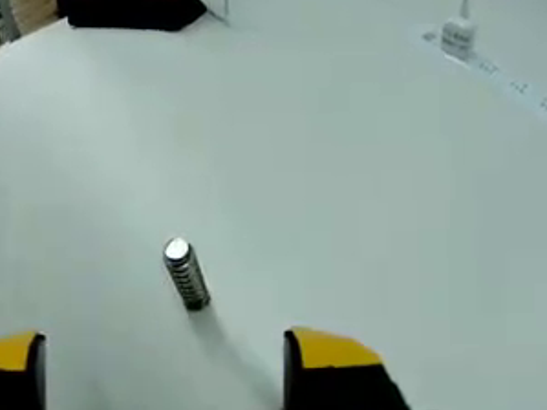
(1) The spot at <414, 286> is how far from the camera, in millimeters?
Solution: It's roughly 220 millimeters from the lens.
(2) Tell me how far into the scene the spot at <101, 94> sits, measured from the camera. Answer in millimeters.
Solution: Maybe 364 millimeters.
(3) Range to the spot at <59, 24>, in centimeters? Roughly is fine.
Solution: 52 centimeters from the camera.
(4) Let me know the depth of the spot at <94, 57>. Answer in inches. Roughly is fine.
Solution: The camera is 17 inches from the spot at <94, 57>.
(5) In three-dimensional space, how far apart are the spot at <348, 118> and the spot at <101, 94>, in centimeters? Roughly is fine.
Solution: Looks like 25 centimeters.
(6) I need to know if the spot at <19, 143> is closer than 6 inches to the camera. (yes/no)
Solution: no
